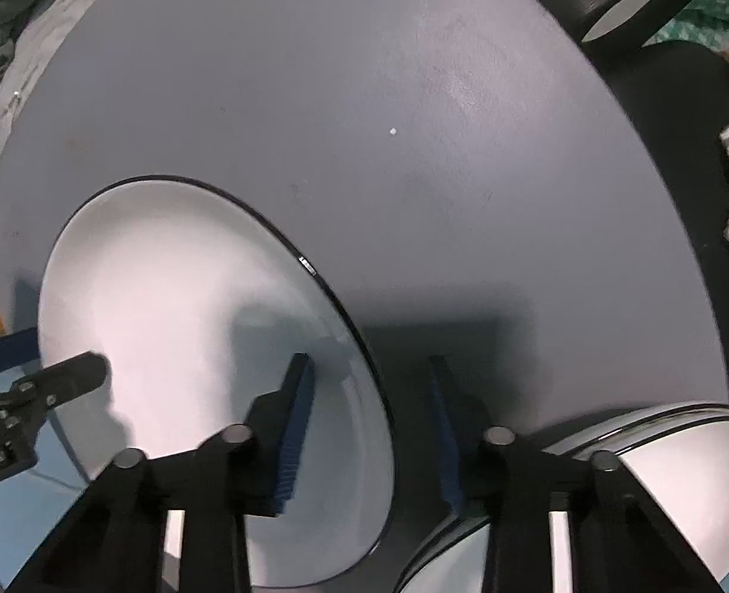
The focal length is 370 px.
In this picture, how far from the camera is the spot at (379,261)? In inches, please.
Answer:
4.5 inches
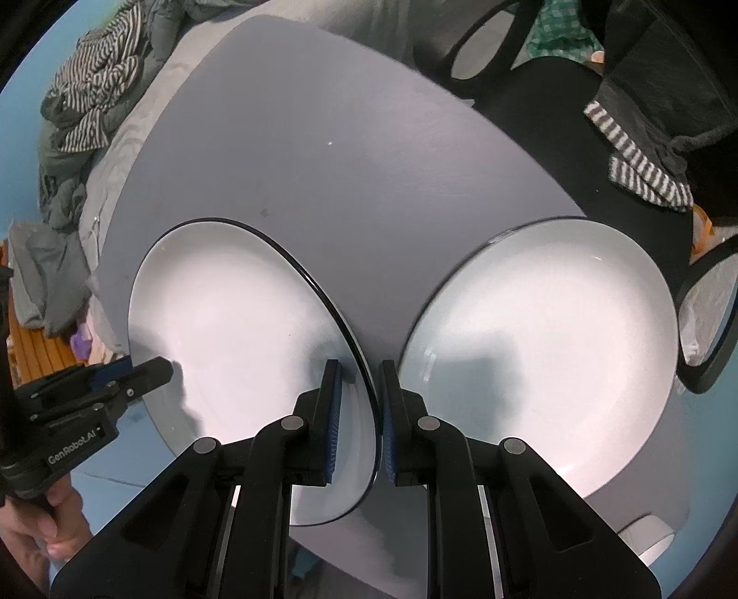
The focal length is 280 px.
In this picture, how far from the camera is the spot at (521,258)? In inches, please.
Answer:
4.1 inches
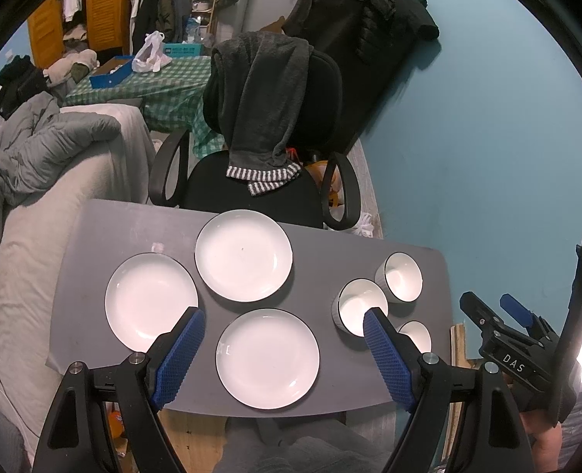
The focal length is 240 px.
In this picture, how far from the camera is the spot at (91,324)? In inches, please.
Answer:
11.4 inches
